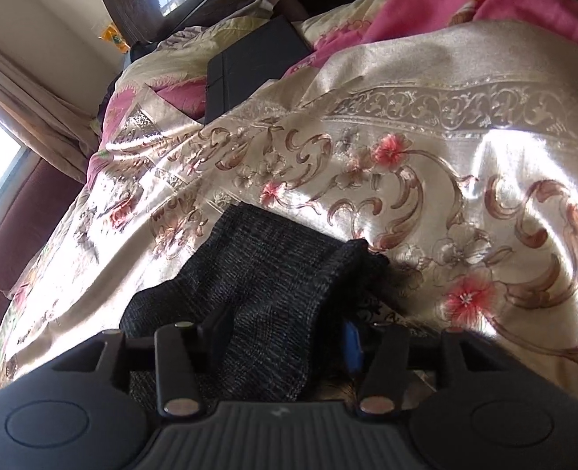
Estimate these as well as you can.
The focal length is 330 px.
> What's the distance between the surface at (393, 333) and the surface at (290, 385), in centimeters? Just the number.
5.5
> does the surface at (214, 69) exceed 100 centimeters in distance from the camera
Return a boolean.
False
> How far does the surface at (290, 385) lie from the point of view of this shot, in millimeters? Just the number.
121
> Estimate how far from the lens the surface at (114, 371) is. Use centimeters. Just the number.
6.6
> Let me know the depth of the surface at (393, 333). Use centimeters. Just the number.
8.7
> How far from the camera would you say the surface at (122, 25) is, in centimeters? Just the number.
105.7
